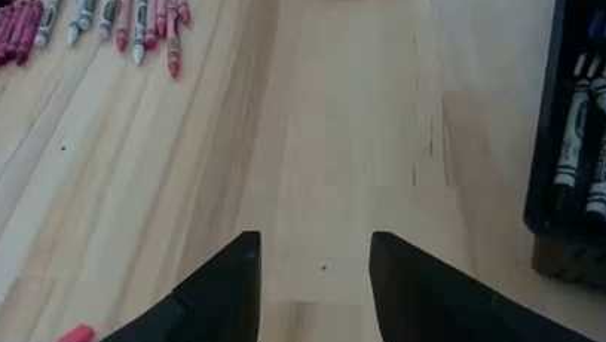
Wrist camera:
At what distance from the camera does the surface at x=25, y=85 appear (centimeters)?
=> ~35.7 centimeters.
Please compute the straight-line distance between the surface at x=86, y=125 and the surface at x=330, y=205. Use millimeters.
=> ~181 millimeters.
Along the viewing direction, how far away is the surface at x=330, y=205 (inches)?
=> ~10.0 inches.
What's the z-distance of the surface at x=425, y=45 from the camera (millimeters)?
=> ~324 millimeters.
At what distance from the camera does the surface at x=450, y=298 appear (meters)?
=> ~0.074 meters.
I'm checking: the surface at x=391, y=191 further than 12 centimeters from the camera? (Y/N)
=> Y.
